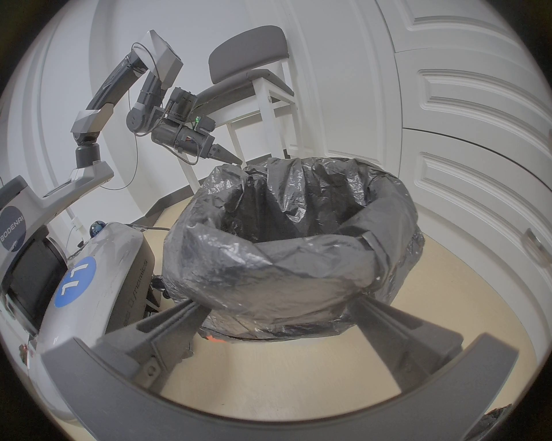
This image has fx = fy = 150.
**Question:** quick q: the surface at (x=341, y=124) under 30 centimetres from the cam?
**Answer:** no

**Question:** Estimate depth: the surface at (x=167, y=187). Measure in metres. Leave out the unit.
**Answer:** 1.148

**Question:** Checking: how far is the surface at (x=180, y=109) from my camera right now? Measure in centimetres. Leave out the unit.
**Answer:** 22.4

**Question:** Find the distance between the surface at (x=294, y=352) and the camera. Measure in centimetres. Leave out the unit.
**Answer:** 20.3

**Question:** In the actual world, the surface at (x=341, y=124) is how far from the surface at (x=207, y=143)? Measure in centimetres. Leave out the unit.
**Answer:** 44.7

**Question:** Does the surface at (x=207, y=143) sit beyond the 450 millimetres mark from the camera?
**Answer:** no

